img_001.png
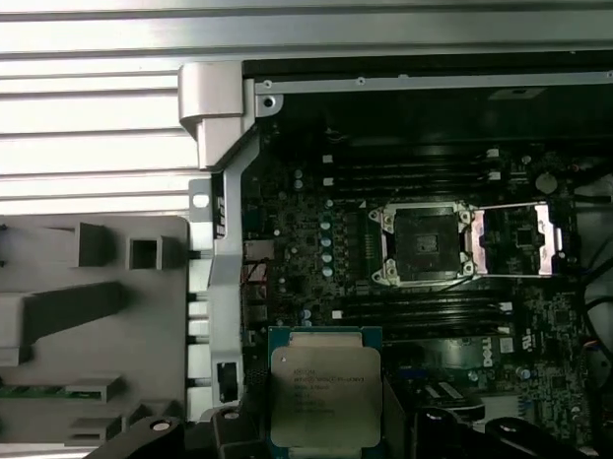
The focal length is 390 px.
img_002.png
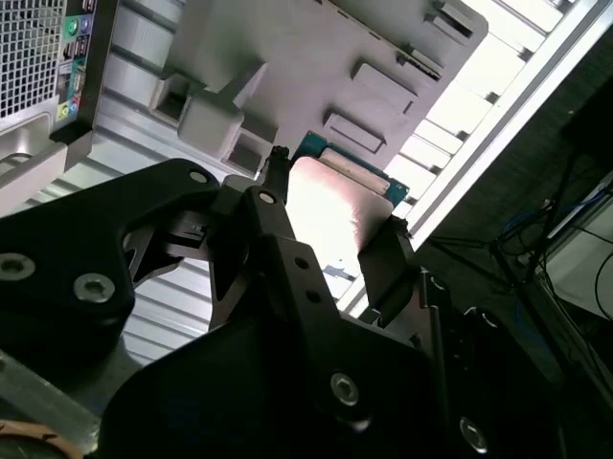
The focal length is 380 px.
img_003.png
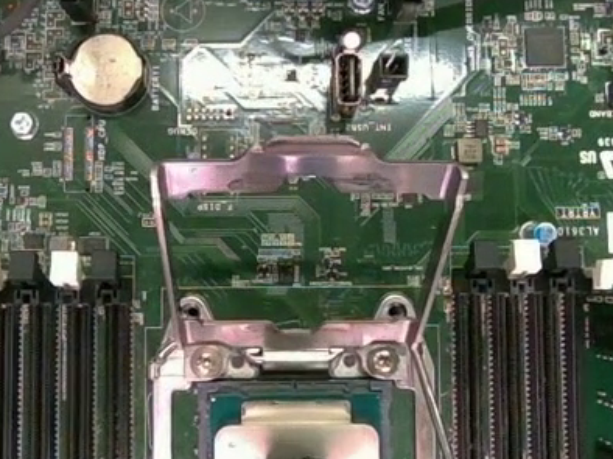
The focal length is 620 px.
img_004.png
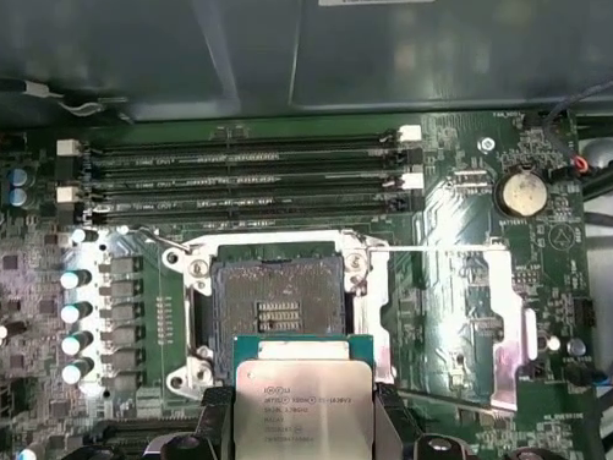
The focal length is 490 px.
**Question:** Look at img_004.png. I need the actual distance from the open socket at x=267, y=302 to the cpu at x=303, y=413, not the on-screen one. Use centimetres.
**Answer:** 7.2

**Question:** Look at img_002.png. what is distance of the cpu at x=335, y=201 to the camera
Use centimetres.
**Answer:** 14.2

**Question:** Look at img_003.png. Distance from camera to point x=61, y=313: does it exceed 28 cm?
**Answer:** no

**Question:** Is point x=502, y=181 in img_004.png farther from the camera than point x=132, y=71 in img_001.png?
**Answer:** no

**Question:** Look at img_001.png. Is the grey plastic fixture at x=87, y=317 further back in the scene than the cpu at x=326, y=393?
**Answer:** yes

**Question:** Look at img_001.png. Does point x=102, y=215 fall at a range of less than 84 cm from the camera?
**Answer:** yes

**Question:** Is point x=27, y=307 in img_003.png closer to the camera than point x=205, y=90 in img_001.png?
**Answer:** yes

